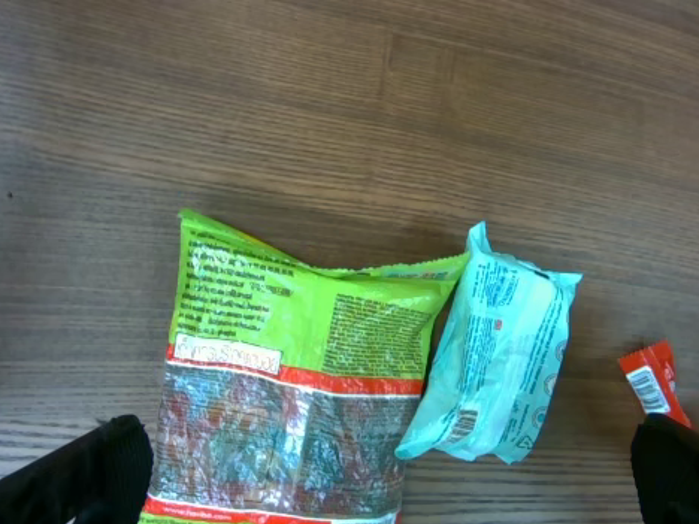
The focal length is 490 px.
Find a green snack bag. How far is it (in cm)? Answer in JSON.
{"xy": [297, 344], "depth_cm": 22.9}
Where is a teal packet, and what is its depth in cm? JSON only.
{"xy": [498, 363], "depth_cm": 25.0}
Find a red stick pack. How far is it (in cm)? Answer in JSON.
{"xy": [647, 366], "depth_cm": 30.7}
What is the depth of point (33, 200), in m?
0.223
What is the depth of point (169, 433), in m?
0.228
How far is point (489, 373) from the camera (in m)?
0.248
